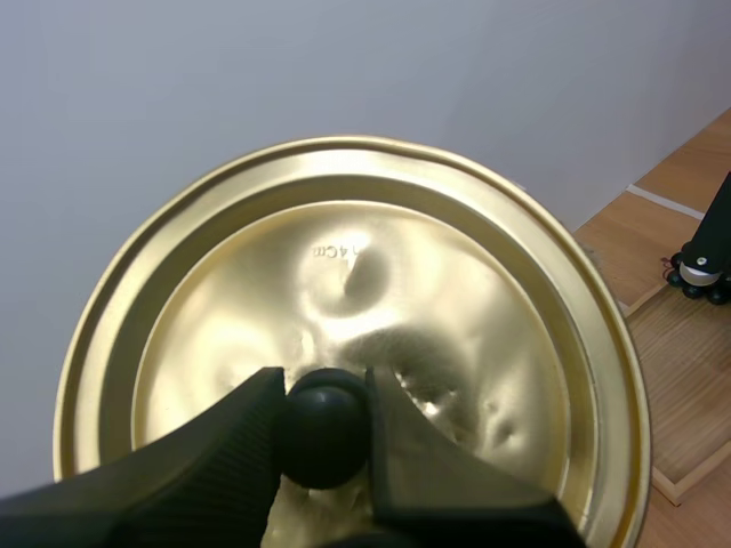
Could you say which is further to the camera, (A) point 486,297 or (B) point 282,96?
(B) point 282,96

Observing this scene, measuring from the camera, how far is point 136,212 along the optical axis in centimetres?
34.7

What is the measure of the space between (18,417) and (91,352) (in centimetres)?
33.7

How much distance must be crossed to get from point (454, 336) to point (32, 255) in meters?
0.335

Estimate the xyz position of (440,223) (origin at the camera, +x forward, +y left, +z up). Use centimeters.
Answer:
(14.5, -2.2, 1.4)

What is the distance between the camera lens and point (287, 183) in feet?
0.475

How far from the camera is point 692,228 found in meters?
0.555

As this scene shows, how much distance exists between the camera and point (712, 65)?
1.956 feet

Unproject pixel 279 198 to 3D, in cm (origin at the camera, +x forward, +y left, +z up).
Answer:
(14.8, 3.0, 2.3)

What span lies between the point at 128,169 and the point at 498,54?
357mm

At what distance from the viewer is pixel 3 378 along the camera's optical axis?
357 millimetres

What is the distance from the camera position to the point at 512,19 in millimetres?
431

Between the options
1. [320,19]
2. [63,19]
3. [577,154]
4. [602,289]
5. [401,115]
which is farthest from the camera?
[577,154]

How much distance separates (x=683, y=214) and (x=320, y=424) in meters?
0.632

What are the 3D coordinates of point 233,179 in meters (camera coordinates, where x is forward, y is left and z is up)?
(0.146, 0.045, 0.029)

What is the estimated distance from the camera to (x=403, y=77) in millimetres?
408

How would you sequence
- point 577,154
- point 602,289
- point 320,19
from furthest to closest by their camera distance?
point 577,154 → point 320,19 → point 602,289

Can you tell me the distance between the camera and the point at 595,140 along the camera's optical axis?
567 millimetres

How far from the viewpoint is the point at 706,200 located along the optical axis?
57.1 centimetres

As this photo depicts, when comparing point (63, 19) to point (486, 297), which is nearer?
point (486, 297)

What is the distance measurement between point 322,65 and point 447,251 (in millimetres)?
282

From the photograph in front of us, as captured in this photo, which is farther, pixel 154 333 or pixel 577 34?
pixel 577 34

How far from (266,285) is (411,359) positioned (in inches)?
2.08
